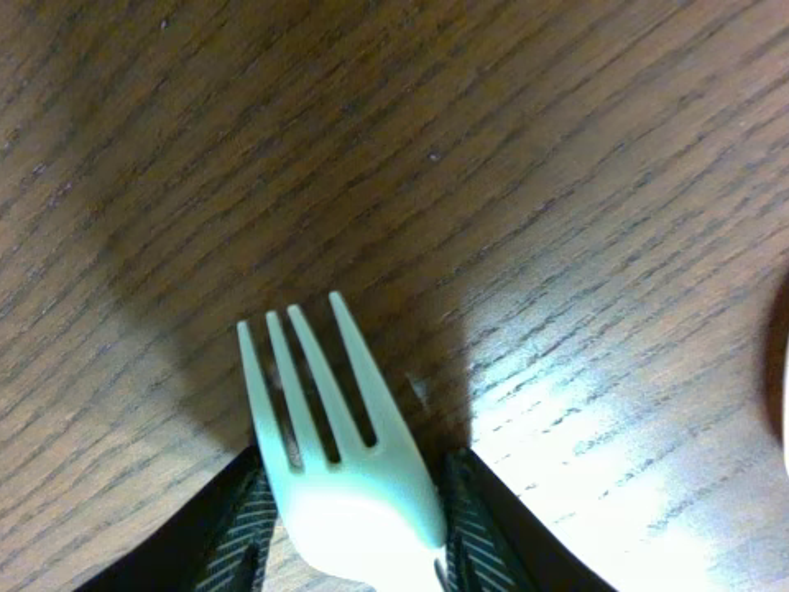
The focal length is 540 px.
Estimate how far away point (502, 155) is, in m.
0.072
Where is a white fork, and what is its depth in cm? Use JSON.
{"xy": [359, 510], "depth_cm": 8.6}
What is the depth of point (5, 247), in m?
0.079
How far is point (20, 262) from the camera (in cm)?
8.0
